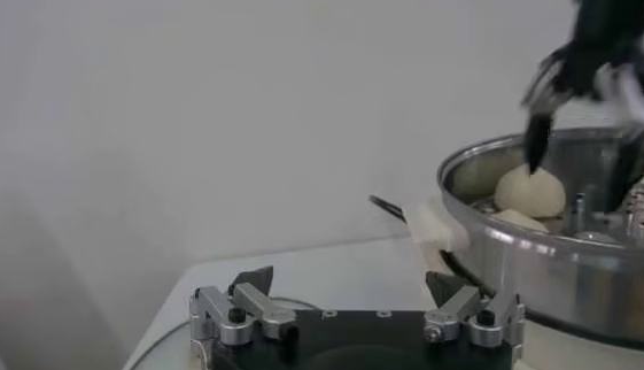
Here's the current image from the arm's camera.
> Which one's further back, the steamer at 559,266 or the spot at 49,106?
spot at 49,106
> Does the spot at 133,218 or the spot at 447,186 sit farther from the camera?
spot at 133,218
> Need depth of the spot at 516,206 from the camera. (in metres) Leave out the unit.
0.409
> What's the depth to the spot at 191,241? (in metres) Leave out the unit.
0.677
